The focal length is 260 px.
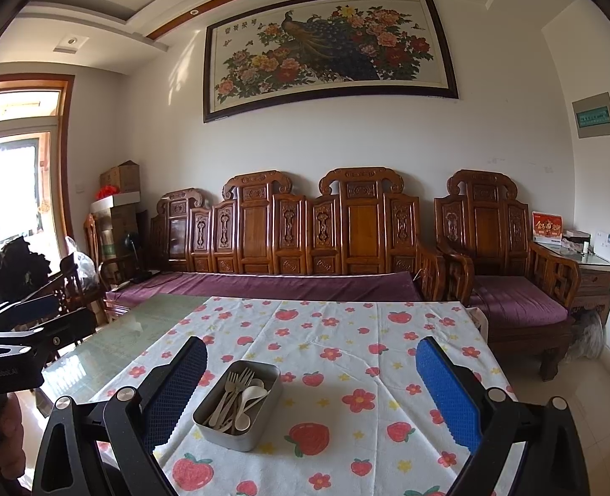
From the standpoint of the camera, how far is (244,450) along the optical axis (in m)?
0.342

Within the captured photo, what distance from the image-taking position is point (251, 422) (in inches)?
16.56

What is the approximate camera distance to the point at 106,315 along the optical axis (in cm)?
156.0

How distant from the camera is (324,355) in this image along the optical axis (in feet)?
2.073

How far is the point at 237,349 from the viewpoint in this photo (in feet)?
2.232

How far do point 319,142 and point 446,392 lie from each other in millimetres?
1683

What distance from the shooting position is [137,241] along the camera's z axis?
5.886ft

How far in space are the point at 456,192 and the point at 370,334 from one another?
116.8cm

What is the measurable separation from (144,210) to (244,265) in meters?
1.214

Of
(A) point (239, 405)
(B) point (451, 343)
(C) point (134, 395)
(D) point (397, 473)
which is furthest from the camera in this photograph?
(B) point (451, 343)

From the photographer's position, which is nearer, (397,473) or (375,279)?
(397,473)

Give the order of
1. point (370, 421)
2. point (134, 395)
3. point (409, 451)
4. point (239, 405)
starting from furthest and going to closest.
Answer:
point (239, 405) > point (370, 421) > point (409, 451) > point (134, 395)

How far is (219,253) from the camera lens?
179.9cm

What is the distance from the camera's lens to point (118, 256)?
66.97 inches

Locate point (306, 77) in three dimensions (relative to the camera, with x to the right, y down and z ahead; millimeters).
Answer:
(4, -1157, 1481)

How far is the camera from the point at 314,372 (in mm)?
570

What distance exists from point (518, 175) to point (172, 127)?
2668 millimetres

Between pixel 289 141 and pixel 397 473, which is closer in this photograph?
pixel 397 473

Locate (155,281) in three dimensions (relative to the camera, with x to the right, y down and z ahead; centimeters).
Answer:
(-111.1, 22.6, 168.1)

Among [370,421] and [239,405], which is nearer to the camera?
[370,421]

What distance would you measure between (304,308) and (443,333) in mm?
489

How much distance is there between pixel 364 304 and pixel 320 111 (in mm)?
1280

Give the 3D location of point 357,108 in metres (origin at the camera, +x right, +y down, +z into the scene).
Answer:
(0.326, -0.901, 1.473)
